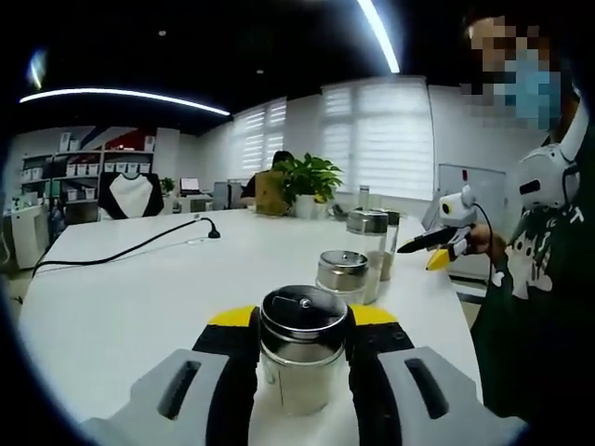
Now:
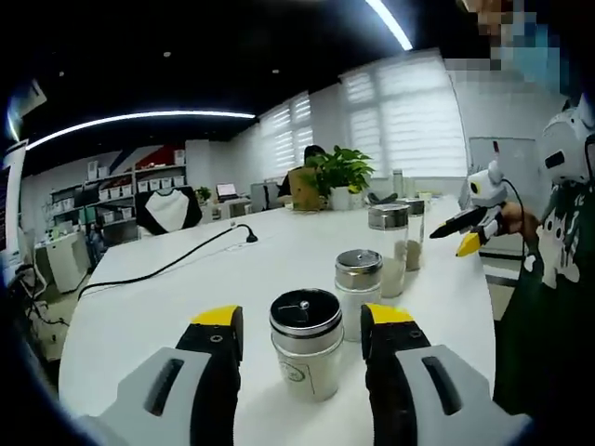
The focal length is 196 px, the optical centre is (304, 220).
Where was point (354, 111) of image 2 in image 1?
[330, 124]
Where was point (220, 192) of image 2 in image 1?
[183, 186]
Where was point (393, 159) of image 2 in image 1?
[361, 175]
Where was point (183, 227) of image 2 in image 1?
[144, 215]
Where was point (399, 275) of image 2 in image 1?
[374, 282]
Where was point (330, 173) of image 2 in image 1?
[297, 179]
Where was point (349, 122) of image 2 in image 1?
[322, 133]
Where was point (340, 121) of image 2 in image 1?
[314, 131]
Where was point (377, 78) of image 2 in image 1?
[359, 95]
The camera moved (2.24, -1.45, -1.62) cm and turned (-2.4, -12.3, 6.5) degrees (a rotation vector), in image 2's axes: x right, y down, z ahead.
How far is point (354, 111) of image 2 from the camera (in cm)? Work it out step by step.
Same point in image 1: (330, 124)
Lens distortion: too large to triangulate
Estimated depth ≈ 247.0 cm
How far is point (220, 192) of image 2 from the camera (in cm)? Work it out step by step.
Same point in image 1: (183, 186)
Lens distortion: too large to triangulate
Estimated depth ≈ 311.8 cm
